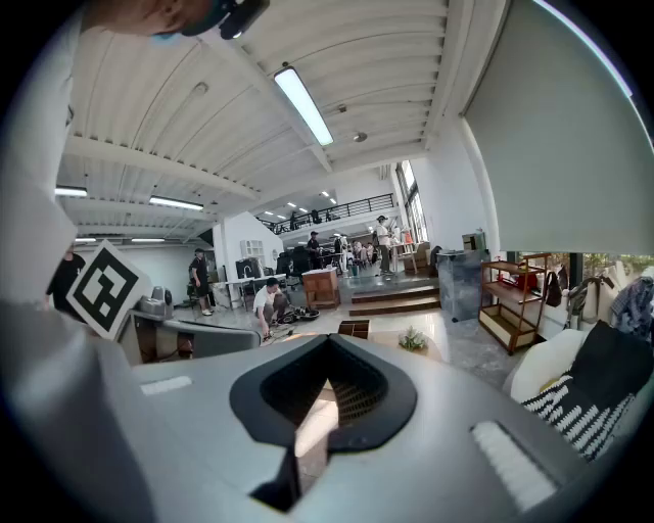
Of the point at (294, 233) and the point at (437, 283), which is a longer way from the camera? point at (294, 233)
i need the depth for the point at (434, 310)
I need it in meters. 1.84
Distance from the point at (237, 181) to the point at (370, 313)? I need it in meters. 3.50
